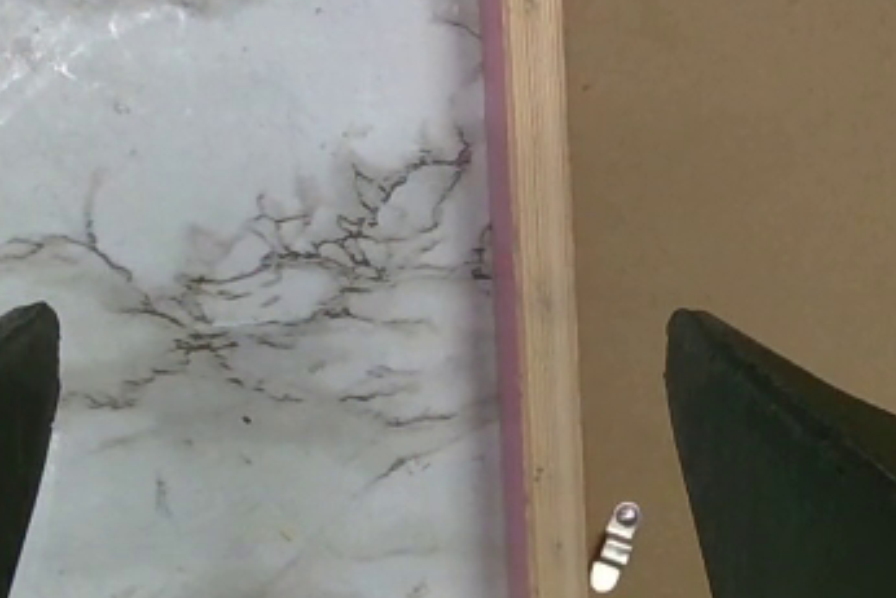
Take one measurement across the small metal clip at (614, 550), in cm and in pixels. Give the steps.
Actual size ≈ 2.5 cm
Endpoints: (599, 592), (632, 502)
Size in the image = √((632 − 599)² + (592 − 502)²) = 96 px
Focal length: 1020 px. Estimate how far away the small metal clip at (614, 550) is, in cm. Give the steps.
Depth = focal length × actual size ÷ size in the image = 1020 × 2.5 ÷ 96 = 26.6 cm
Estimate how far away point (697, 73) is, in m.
0.269
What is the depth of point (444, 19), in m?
0.257
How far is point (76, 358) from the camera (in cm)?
24.5
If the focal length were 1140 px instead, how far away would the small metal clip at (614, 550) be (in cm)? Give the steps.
Depth = focal length × actual size ÷ size in the image = 1140 × 2.5 ÷ 96 = 29.7 cm
